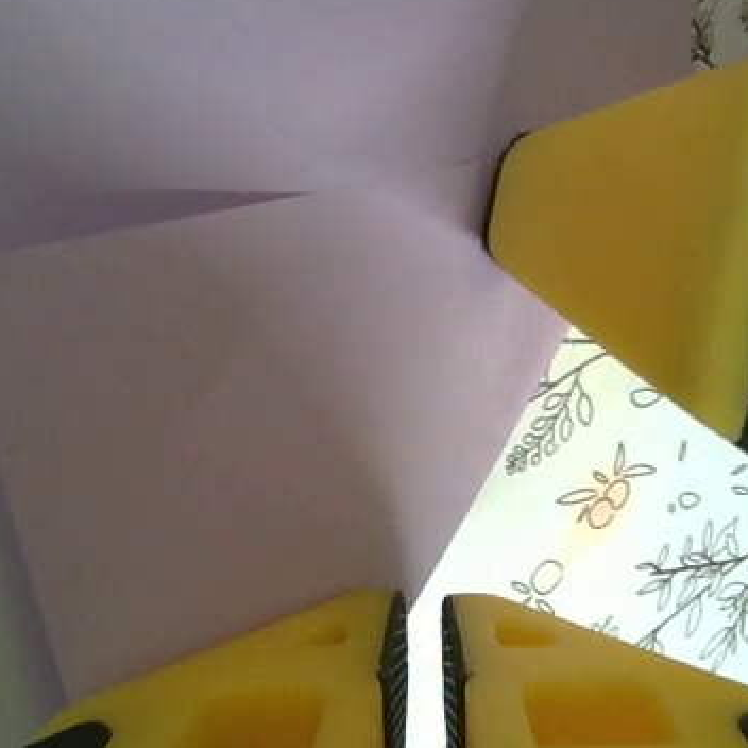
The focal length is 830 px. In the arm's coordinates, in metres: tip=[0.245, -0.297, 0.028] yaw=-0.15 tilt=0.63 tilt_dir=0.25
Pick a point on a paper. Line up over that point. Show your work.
Paper: at (253, 409)
Where the gripper would land: (382, 594)
Gap right in the image ≈ -0.015 m
Gap up in the image ≈ 0.026 m
Image right, in the arm's axes = (cos(yaw), sin(yaw)) = (cos(-0.15), sin(-0.15)) = (0.989, -0.149)
Image up, in the arm's axes = (-sin(yaw), cos(yaw)) = (0.149, 0.989)
Move = gap right × image right + gap up × image up = -0.015 × (0.989, -0.149) + 0.026 × (0.149, 0.989) = (-0.011, 0.028) m
Goal = tip + move = (0.245, -0.297) + (-0.011, 0.028) = (0.234, -0.269) m
Length of the move = √((-0.011)² + 0.028²) = 0.030 m
Lined up before moving (within 0.02 m)? 0.030 ≥ 0.02, so no
